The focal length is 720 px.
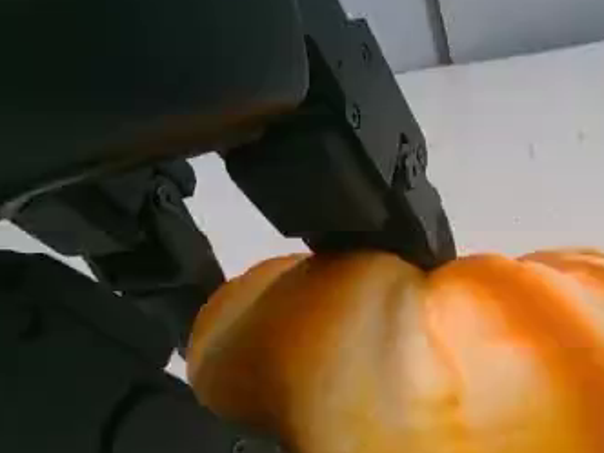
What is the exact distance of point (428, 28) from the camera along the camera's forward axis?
42.6cm

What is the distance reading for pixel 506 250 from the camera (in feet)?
0.717

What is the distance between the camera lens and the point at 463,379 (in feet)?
0.387

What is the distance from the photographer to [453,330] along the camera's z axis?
123mm

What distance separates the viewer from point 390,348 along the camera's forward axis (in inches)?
4.75

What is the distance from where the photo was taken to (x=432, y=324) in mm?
124

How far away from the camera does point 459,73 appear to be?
16.14 inches

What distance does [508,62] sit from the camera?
40.4 cm
